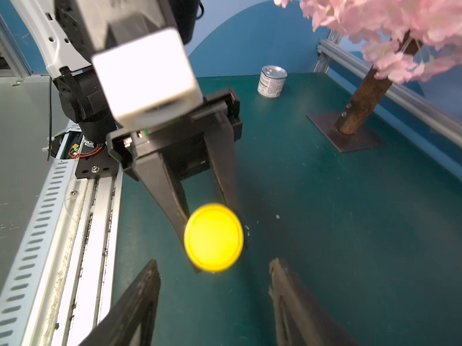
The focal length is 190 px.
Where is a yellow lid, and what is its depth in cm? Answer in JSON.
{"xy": [214, 236], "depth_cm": 10.7}
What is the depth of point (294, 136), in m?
0.494
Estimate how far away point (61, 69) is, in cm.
29.1
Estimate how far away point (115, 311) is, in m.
0.065
